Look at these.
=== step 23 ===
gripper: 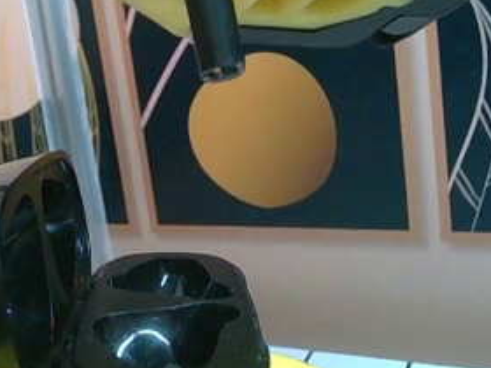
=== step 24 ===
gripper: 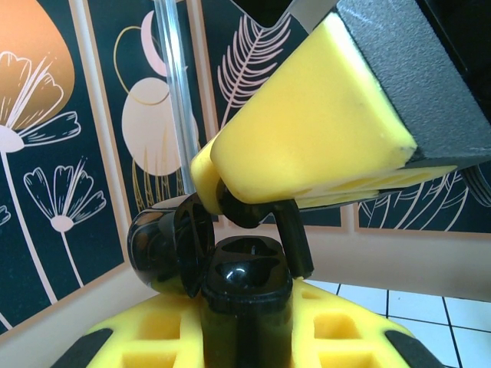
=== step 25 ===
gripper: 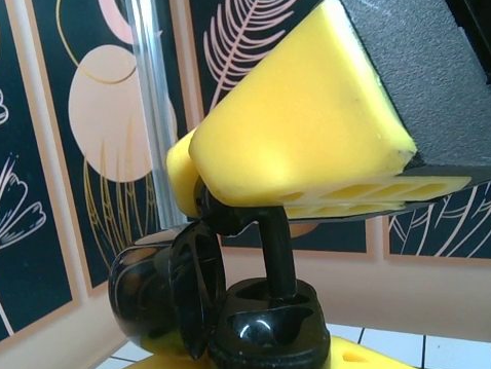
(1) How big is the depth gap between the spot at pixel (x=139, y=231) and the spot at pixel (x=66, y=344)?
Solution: 6.6 inches.
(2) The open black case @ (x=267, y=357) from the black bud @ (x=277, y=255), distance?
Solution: 0.9 inches.
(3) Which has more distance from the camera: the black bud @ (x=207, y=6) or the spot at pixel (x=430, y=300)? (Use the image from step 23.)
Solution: The spot at pixel (x=430, y=300).
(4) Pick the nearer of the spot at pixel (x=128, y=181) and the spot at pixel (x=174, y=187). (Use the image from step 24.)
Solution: The spot at pixel (x=128, y=181).
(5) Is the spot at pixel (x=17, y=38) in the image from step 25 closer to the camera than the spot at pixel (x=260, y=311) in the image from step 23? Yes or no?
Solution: Yes.
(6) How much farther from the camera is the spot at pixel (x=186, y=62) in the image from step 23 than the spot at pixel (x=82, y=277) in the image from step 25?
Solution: 4.6 inches.
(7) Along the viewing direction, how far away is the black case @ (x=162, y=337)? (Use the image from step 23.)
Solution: 2.9 inches.
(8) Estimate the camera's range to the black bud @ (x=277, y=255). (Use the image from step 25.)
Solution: 3.2 inches.
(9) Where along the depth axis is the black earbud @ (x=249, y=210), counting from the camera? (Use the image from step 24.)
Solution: 2.8 inches.
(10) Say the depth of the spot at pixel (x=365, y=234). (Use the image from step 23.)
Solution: 31.0 inches.
